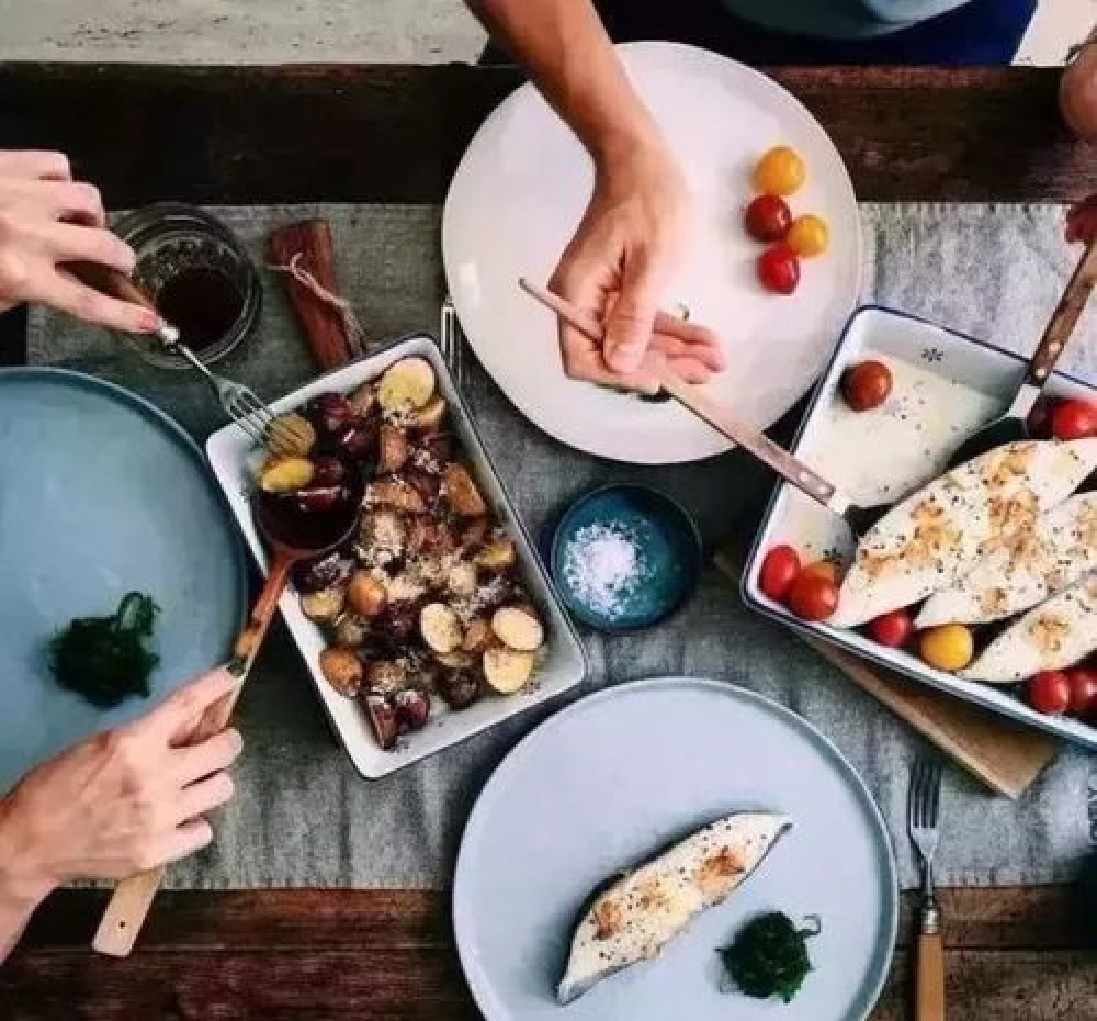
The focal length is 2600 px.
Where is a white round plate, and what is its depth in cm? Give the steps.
Position in the image: (714, 279)
Endpoints: (450, 284), (858, 218)
Span in the image = √((858 − 450)² + (284 − 218)²) = 413 px
Physical span ≈ 26.3 cm
Distance from the camera = focal length × physical span ÷ span in the image = 2600 × 26.3 ÷ 413 = 165.6 cm
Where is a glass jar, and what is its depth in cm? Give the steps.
Position in the image: (191, 279)
Endpoints: (159, 203), (227, 354)
Span in the image = √((227 − 159)² + (354 − 203)²) = 166 px
Physical span ≈ 10.5 cm
Distance from the camera = focal length × physical span ÷ span in the image = 2600 × 10.5 ÷ 166 = 164.5 cm
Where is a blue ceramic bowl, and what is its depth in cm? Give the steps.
Position in the image: (626, 558)
Endpoints: (556, 580), (698, 532)
Span in the image = √((698 − 556)² + (580 − 532)²) = 150 px
Physical span ≈ 9.6 cm
Distance from the camera = focal length × physical span ÷ span in the image = 2600 × 9.6 ÷ 150 = 166.4 cm
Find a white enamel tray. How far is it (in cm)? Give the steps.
Position in the image: (312, 640)
Endpoints: (317, 380), (479, 727)
Span in the image = √((479 − 317)² + (727 − 380)²) = 383 px
Physical span ≈ 23.7 cm
Distance from the camera = focal length × physical span ÷ span in the image = 2600 × 23.7 ÷ 383 = 160.9 cm
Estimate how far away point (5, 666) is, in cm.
163.2
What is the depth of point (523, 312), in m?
1.651
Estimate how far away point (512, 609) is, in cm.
161.8
